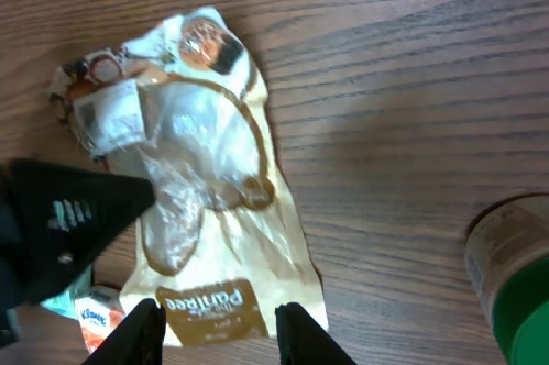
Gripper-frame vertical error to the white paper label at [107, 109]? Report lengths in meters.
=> 0.022 up
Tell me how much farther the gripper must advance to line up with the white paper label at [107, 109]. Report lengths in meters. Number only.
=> 0.158
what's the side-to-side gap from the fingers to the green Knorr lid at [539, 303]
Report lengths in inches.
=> 4.2 to the right
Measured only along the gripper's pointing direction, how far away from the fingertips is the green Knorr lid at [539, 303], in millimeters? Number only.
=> 23
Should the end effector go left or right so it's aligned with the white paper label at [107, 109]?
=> left
